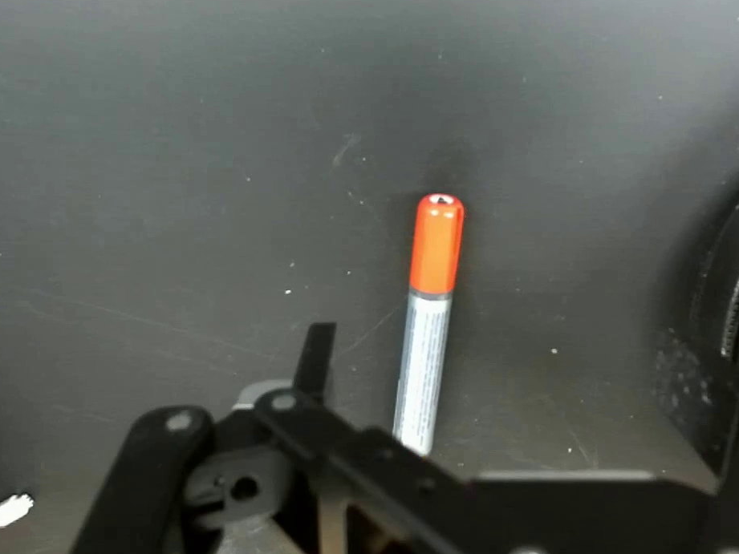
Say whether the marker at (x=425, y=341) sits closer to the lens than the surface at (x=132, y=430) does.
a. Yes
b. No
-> b.
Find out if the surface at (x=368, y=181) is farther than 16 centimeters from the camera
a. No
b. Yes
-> b.
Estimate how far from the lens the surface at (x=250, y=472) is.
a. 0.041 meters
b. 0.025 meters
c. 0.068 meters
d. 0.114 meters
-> d.
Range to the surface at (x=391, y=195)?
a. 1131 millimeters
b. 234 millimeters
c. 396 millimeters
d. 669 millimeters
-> b.
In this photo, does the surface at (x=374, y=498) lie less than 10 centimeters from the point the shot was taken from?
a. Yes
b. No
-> a.
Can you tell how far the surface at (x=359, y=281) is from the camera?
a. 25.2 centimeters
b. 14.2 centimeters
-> a.
